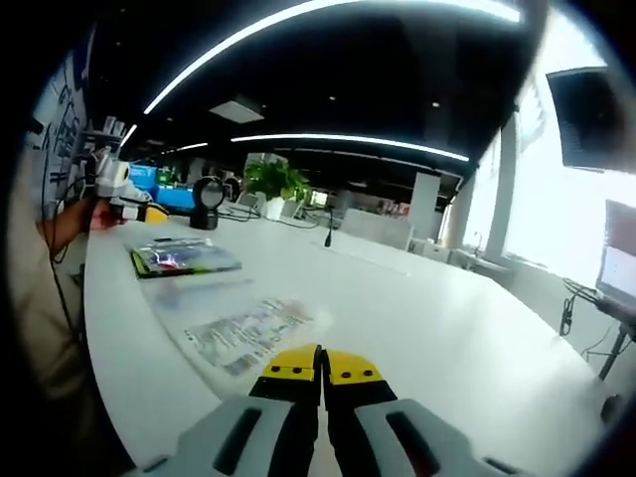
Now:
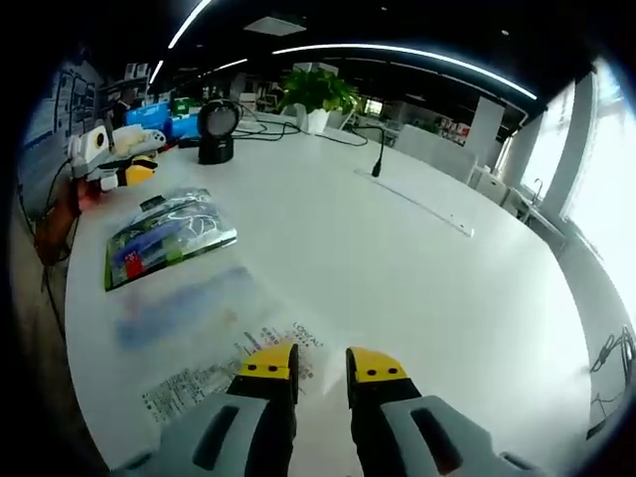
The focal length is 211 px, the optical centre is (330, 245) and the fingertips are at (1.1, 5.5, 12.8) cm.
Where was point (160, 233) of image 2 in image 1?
[185, 253]
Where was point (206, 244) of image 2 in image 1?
[221, 266]
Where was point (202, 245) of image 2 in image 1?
[218, 266]
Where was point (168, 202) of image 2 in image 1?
[183, 241]
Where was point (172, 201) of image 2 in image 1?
[186, 241]
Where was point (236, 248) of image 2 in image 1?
[242, 273]
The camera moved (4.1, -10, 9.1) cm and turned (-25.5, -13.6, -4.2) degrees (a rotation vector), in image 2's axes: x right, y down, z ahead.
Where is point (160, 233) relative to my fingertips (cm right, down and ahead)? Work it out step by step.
In image 1: (185, 253)
Lens distortion: too large to triangulate
Depth by eye ≈ 16.6 cm
Right of the camera ≈ -17.6 cm
Down from the camera ≈ -1.3 cm
From the fingertips = (right, down, depth) - fingertips = (-17.6, -1.3, 16.6) - (1.1, 5.5, 12.8) = (-18.7, -6.8, 3.8) cm
Between the fingers? no
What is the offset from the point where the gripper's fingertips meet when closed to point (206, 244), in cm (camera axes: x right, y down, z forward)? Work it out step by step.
In image 1: (221, 266)
Lens distortion: significant, but it mostly cancels in the depth
Corrected for the turn = (221, 266) rotated by (25.5, 13.6, 4.2) degrees = (277, 165)
Parallax in y = 165 - 244 = -79 px
Pixels from centre = 165 - 245 = -80 px
Depth = (focal length * move down - pixels from centre * move ahead) / parallax = (211 * (-10) - (-80) * 9.1) / (-79) = (-2110 - (-728)) / (-79) = -1382 / (-79) = 17.5 cm
Right of the camera ≈ -11.7 cm
Down from the camera ≈ -0.1 cm
From the fingertips = (right, down, depth) - fingertips = (-11.7, -0.1, 17.5) - (1.1, 5.5, 12.8) = (-12.8, -5.6, 4.7) cm
Between the fingers? no
